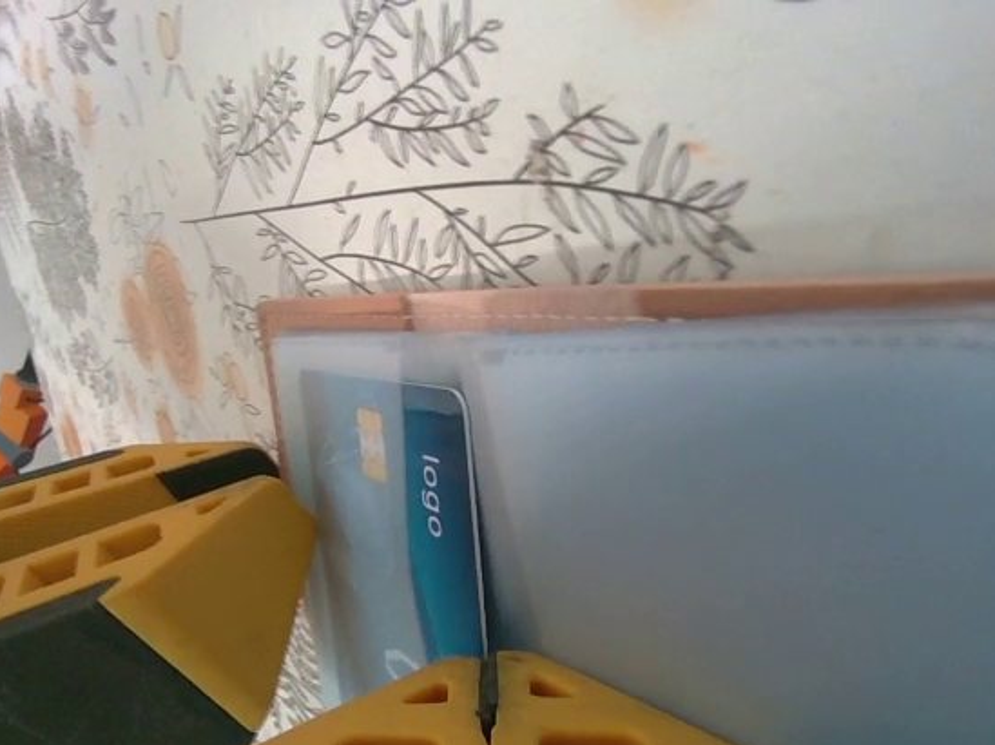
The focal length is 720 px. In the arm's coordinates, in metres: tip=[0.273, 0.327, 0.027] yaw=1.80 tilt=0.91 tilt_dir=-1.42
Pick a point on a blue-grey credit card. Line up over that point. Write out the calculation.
Blue-grey credit card: pixel (397, 590)
Where the gripper would land: (563, 653)
Offset right in the picture ~ -0.028 m
Offset up in the picture ~ 0.000 m
Picture right, in the arm's axes = (cos(yaw), sin(yaw)) = (cos(1.80), sin(1.80)) = (-0.227, 0.974)
Picture up, in the arm's axes = (-sin(yaw), cos(yaw)) = (-0.974, -0.227)
Move = offset right * picture right + offset up * picture up = -0.028 * (-0.227, 0.974) + 0.000 * (-0.974, -0.227) = (0.006, -0.027) m
Target = tip + move = (0.273, 0.327) + (0.006, -0.027) = (0.279, 0.300) m
Distance to move = sqrt(0.006**2 + (-0.027)**2) = 0.028 m
Already lined up (within 0.02 m)? 0.028 >= 0.02, so no
